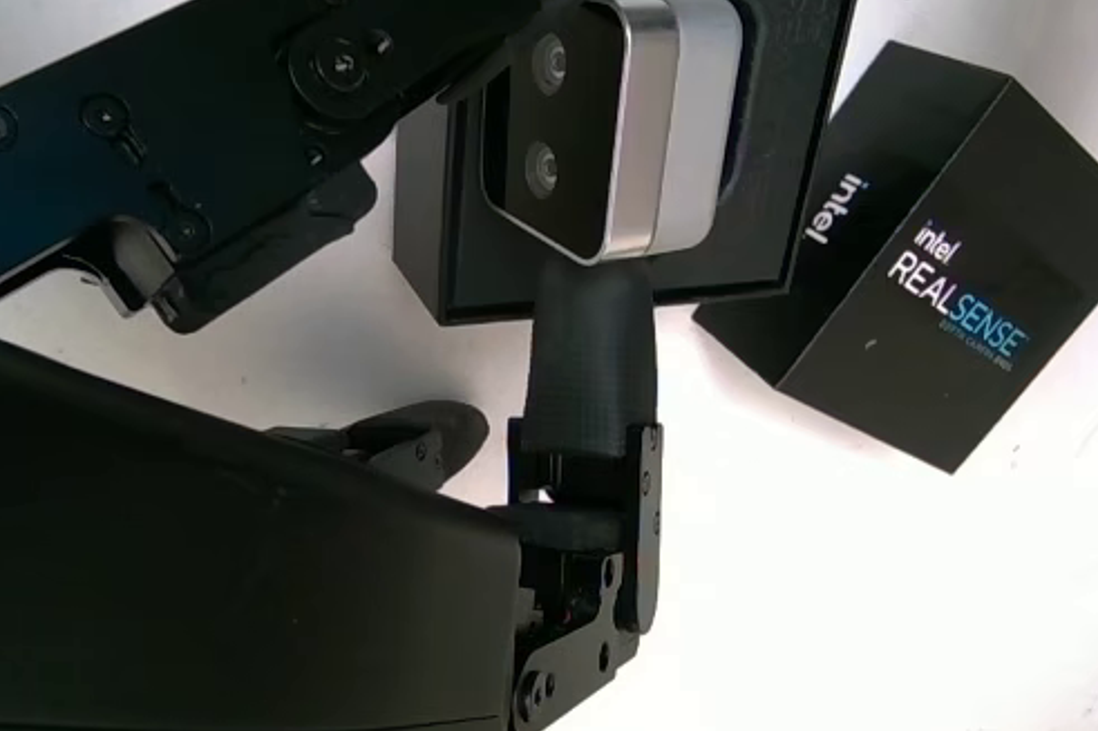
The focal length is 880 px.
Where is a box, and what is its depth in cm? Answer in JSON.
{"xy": [962, 240], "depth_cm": 21.6}
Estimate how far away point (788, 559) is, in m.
0.305
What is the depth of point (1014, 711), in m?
0.412
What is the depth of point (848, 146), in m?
0.229
